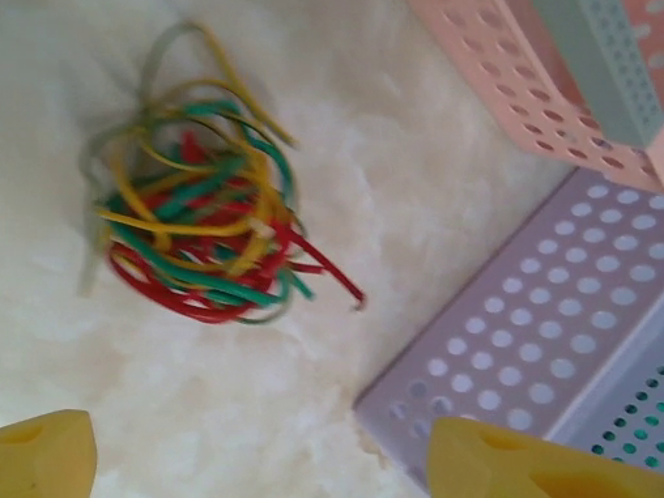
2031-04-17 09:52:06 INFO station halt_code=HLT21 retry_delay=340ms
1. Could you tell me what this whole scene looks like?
A tangled pile of red, yellow and green bands or cords lies on a pale, mottled surface. On the right are plastic containers with rows of holes, one pink and one lilac, with a grey-green perforated piece at the pink one. Two yellow gripper fingers poke in at the bottom edge.
2. In this picture, the lilac basket at <554, 313> is left of the gripper or right?
My answer: right.
3. How far is the pink basket at <502, 51> from my fingertips? Round it.
roughly 0.16 metres
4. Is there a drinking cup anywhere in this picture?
No, there is no drinking cup in view.
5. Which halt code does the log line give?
HLT21
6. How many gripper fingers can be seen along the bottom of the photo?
Two gripper fingers can be seen.
7. Along the gripper's pointing direction, how far is the fingertip plane from the lilac basket at <554, 313>? Round it.
About 0.14 metres along the axis.
